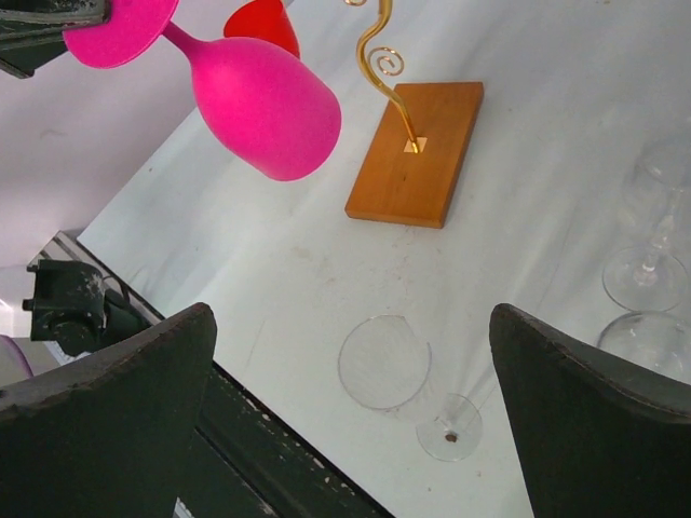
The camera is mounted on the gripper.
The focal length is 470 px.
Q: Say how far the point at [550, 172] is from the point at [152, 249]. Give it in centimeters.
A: 54.2 cm
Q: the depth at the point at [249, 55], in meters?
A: 0.276 m
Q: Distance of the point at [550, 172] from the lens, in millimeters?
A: 510 mm
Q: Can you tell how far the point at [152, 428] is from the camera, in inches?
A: 4.1 in
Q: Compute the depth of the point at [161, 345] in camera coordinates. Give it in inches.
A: 4.3 in
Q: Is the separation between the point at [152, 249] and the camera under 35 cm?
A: No
